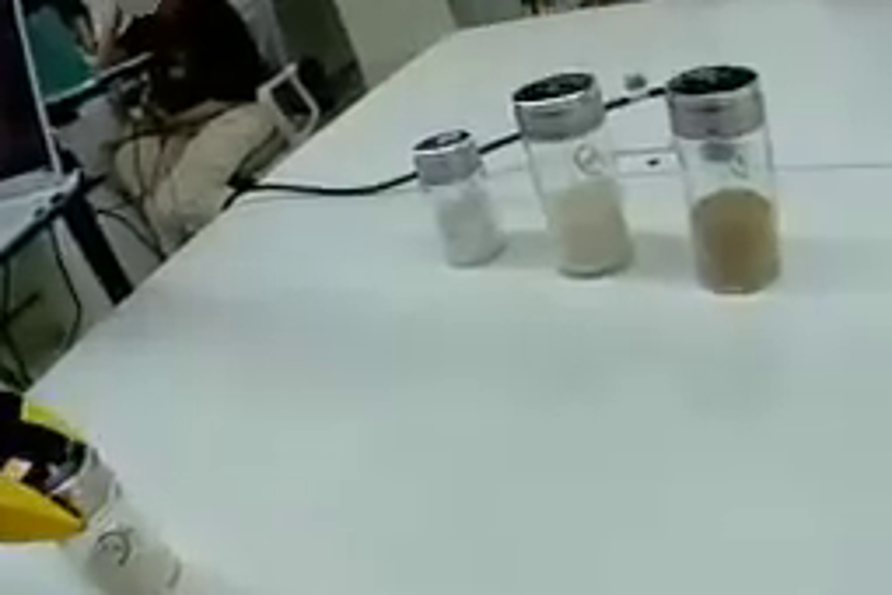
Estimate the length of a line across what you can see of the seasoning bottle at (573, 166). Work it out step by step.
Real size ≈ 12.9 cm
Edges: (552, 79), (601, 276)
Apparent size = √((601 − 552)² + (276 − 79)²) = 203 px
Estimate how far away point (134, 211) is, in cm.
213.2
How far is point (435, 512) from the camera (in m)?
0.346
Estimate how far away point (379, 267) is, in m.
0.577
